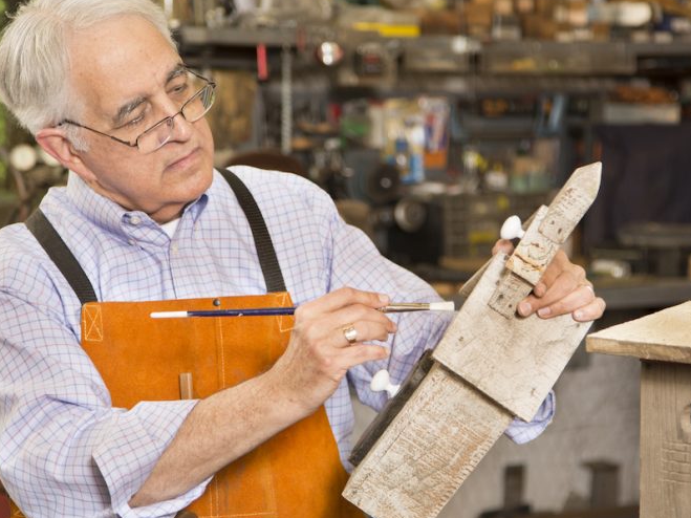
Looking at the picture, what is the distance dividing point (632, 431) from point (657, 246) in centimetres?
80

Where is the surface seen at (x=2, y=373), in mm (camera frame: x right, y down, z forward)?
(-551, 184, 1986)

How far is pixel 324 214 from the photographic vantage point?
2.36 metres

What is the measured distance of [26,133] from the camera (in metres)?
5.61

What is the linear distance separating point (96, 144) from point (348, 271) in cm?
52

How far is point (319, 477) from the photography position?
7.03 ft

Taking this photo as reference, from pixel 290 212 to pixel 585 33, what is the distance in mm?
3505

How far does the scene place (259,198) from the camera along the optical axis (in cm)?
236

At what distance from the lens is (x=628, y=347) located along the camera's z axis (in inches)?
64.7

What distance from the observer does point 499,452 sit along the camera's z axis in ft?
14.3

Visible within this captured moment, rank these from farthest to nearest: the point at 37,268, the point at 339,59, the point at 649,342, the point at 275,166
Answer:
the point at 339,59
the point at 275,166
the point at 37,268
the point at 649,342

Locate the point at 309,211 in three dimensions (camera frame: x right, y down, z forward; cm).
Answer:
(-7, -9, 235)

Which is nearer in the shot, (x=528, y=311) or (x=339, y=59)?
(x=528, y=311)

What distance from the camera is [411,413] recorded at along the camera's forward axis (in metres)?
1.74

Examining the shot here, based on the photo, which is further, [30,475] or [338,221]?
[338,221]

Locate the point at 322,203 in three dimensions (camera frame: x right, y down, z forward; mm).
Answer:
(-44, -106, 2369)

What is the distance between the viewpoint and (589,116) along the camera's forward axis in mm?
5843

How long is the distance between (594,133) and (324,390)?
4211 millimetres

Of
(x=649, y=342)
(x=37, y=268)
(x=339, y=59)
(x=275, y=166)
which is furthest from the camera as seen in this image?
(x=339, y=59)

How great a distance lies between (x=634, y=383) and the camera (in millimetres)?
4594

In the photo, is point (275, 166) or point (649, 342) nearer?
point (649, 342)

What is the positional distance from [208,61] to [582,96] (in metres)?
1.93

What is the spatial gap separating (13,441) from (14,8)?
3854mm
